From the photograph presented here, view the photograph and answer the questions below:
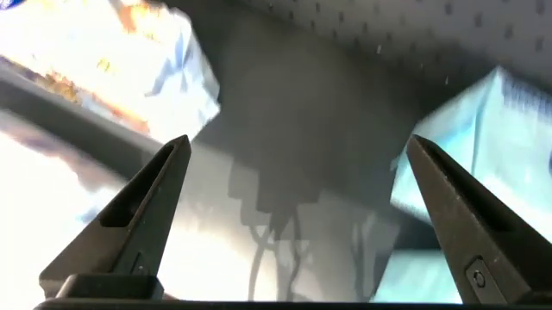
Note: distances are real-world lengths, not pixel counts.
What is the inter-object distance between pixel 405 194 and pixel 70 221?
244 mm

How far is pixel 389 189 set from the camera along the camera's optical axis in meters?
0.27

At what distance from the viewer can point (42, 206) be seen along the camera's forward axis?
15.5 cm

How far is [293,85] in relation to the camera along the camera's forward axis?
0.28 m

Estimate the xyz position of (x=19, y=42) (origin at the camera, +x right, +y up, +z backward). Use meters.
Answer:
(-0.159, 0.069, -0.175)

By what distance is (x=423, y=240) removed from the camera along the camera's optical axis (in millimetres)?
254

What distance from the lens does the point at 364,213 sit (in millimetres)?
261

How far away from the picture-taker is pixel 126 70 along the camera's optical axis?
0.617ft

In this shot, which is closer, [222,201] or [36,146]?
[36,146]

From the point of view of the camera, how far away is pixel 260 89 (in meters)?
0.28

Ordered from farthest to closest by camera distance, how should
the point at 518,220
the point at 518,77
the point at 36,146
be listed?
the point at 518,77, the point at 36,146, the point at 518,220

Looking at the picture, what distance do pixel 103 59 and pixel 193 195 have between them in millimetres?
129

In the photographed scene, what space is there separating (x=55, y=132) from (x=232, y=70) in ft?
0.57

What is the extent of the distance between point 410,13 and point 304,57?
0.10 m

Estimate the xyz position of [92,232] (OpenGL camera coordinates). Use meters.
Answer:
(-0.048, -0.021, -0.074)

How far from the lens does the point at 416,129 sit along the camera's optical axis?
272 millimetres

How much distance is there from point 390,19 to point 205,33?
0.588 ft

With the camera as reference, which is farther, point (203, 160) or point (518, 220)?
point (203, 160)

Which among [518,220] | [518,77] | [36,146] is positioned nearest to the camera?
[518,220]

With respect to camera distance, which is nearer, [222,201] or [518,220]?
[518,220]

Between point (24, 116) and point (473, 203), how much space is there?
0.34 metres

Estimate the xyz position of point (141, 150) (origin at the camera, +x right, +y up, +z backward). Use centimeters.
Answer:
(-12.3, 0.4, -25.8)

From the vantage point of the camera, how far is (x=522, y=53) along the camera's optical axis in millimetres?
228
